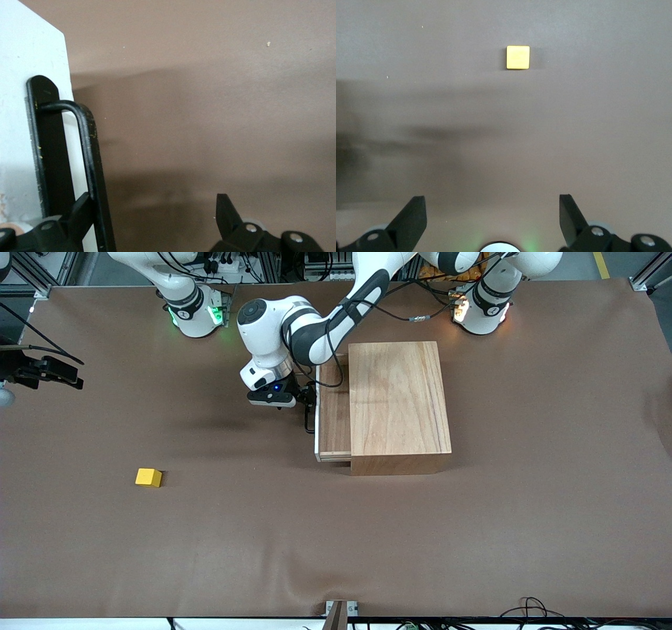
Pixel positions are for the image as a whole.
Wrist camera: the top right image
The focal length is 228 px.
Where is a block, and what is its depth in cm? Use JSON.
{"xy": [517, 56], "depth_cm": 51.3}
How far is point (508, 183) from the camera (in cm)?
64.3
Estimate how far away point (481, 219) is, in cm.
67.4
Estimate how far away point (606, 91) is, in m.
0.573
